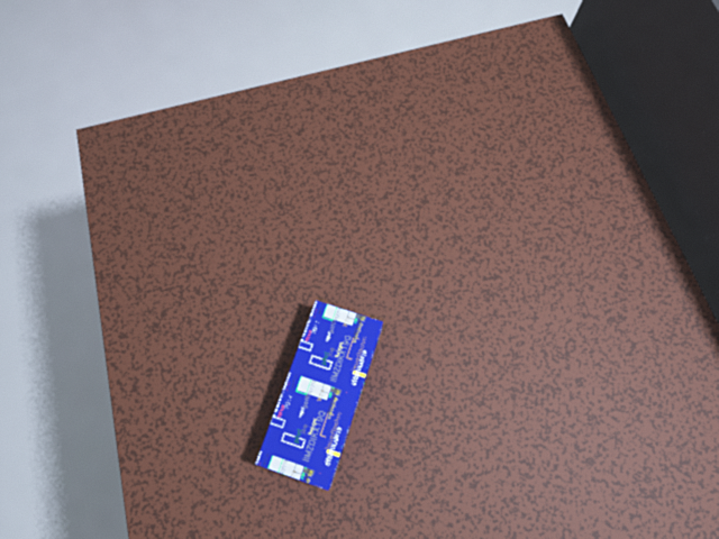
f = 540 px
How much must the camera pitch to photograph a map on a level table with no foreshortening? 18 deg.
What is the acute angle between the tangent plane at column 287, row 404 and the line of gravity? 90 deg.
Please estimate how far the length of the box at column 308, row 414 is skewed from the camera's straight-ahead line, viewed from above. 20 deg.
